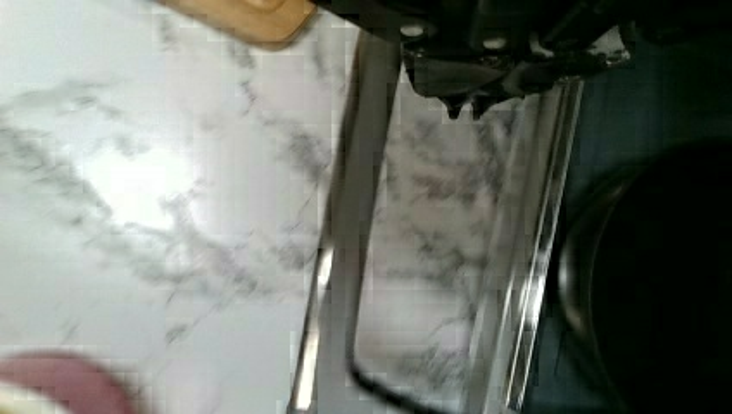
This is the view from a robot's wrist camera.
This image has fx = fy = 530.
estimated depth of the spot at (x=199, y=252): 30.9 cm
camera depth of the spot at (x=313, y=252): 32.5 cm
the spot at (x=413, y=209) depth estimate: 34.1 cm
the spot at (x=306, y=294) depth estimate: 32.4 cm
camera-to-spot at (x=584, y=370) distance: 32.0 cm
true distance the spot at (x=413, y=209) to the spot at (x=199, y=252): 13.3 cm
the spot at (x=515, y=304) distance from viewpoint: 31.4 cm
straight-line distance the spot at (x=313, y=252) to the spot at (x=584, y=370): 17.7 cm
